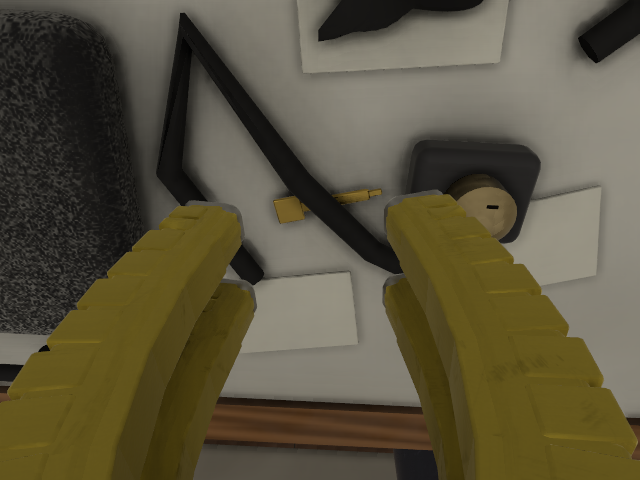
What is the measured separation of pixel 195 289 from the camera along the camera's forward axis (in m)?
0.11

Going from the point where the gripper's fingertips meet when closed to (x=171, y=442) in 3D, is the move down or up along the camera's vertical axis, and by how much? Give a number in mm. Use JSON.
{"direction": "down", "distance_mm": 39}

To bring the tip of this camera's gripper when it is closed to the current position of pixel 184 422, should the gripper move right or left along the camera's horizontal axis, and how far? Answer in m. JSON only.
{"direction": "left", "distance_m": 0.031}

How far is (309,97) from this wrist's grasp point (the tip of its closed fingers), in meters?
0.14

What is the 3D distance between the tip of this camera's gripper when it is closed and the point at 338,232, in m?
0.13

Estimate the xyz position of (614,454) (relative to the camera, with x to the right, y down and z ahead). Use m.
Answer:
(0.041, 0.030, 0.062)

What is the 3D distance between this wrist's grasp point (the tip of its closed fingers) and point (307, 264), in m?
0.17

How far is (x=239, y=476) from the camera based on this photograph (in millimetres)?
1535

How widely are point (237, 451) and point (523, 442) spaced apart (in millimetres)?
1751

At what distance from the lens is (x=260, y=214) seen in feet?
0.98

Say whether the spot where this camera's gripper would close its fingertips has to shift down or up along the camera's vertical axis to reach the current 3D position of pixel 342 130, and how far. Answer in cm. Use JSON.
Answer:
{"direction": "up", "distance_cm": 7.4}

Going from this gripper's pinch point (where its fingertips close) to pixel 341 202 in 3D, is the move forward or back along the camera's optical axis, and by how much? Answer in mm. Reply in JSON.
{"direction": "forward", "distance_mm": 142}

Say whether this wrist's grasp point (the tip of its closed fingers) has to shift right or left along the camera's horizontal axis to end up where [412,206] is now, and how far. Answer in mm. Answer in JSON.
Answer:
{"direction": "right", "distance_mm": 28}

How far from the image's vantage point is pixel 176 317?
0.327 ft

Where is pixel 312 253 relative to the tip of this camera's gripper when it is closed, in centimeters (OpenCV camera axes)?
(-0.4, 0.2, 16.7)

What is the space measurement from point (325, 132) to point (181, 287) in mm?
186

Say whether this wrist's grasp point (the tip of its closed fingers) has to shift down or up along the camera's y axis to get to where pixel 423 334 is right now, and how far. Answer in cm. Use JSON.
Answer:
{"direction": "down", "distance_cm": 1.9}

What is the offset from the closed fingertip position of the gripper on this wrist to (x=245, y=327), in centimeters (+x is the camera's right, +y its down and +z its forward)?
(-2.4, 2.2, 0.2)

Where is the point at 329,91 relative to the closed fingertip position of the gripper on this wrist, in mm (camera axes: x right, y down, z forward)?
(7, -94, 110)

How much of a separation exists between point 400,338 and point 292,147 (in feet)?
0.55
